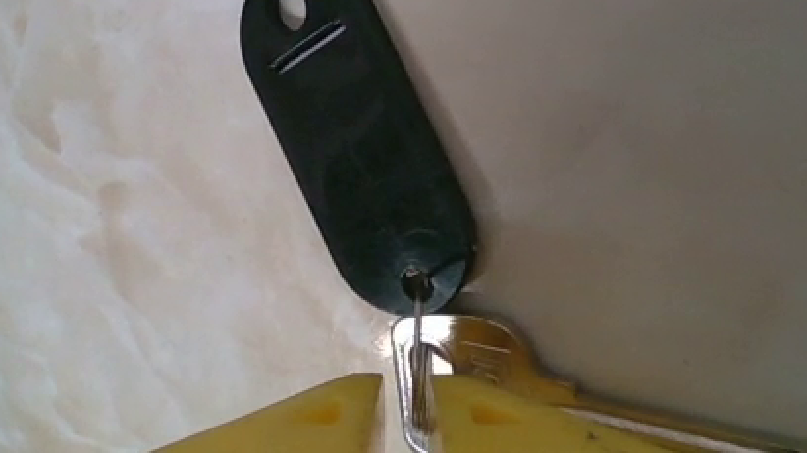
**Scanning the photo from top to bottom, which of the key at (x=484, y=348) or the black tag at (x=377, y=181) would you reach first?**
The black tag.

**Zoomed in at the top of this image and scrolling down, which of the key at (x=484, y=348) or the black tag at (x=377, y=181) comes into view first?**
The black tag.

